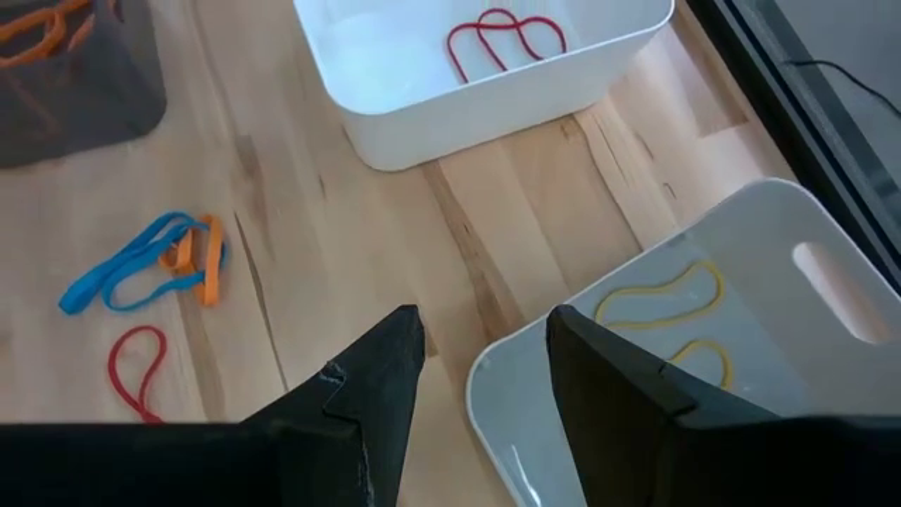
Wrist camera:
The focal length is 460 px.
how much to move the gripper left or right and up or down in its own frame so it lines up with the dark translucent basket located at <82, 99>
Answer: Left: 0.210 m and up: 0.046 m.
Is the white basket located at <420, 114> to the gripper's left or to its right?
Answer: Left.
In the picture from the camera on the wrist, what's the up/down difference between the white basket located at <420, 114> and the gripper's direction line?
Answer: Up: 0.039 m.
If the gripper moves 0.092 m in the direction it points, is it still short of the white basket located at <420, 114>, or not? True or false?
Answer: True.
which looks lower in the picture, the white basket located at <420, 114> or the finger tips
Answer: The finger tips.
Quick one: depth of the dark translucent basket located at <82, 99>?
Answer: About 0.246 m.
